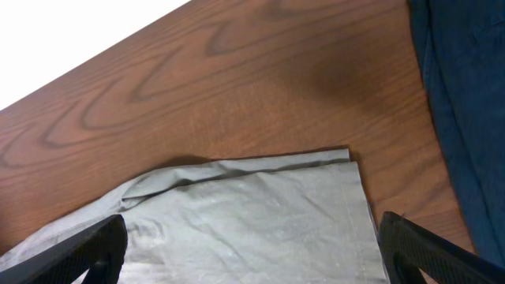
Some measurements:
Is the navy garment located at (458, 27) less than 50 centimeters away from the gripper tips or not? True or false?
True
